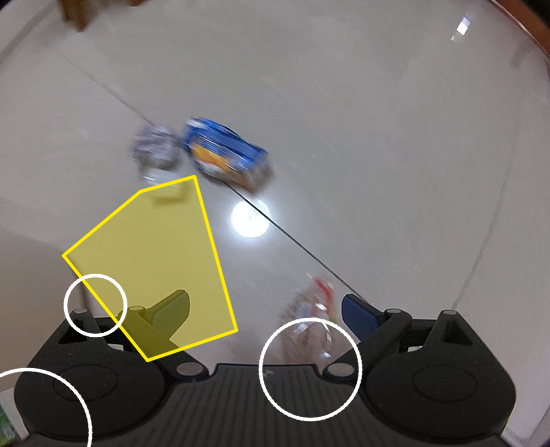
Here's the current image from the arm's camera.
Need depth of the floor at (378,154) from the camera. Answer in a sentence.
Relative to the camera, the floor at (378,154) sits at a depth of 12.5 inches.
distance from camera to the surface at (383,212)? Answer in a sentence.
In camera coordinates, the surface at (383,212) has a depth of 11.8 inches.
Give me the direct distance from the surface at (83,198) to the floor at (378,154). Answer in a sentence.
The surface at (83,198) and the floor at (378,154) sit about 18.2 inches from each other.
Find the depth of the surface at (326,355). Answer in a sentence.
Measured from the camera, the surface at (326,355) is 10.4 inches away.
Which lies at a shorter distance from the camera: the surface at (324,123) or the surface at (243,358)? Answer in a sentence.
Of the surface at (324,123) and the surface at (243,358), nearest the camera position is the surface at (243,358).
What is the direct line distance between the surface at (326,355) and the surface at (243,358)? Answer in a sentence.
The real-world distance between the surface at (326,355) and the surface at (243,358) is approximately 3.9 inches.
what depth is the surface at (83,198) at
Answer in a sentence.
From the lens, the surface at (83,198) is about 12.7 inches away.
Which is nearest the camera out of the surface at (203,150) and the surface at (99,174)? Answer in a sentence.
Comparing the surface at (203,150) and the surface at (99,174), the smaller distance from the camera belongs to the surface at (203,150).
